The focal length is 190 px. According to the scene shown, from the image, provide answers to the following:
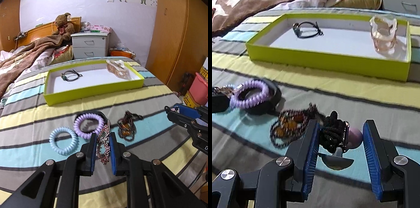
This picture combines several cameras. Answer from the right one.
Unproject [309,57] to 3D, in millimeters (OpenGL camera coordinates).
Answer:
(-10, 67, -265)

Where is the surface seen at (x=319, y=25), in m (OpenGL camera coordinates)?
(0.005, 0.169, -0.376)

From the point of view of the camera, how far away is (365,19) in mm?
331

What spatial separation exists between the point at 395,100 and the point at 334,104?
0.075 metres

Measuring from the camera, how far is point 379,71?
0.236 m

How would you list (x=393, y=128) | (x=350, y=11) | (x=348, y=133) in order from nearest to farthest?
(x=348, y=133) → (x=393, y=128) → (x=350, y=11)

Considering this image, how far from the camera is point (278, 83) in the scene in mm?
271

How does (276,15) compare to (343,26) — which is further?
(276,15)

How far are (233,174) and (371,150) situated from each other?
0.064 m

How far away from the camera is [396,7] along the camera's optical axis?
0.938 m

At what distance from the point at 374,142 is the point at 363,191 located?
3.38 inches

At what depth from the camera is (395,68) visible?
0.222 metres

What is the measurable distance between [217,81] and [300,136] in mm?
202

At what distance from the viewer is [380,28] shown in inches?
11.09

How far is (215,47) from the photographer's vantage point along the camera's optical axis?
1.327ft

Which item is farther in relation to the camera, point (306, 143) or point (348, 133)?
point (348, 133)

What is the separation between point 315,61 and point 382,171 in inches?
8.59

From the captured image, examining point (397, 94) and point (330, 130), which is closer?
point (330, 130)

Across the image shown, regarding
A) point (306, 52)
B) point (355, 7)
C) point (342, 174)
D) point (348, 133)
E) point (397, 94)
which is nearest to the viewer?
point (348, 133)

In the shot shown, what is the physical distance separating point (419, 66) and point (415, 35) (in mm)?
110

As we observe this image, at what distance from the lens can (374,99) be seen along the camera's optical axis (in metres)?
0.220

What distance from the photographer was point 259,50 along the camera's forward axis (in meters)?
0.298

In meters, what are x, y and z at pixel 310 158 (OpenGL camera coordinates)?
(-0.003, -0.025, -0.083)
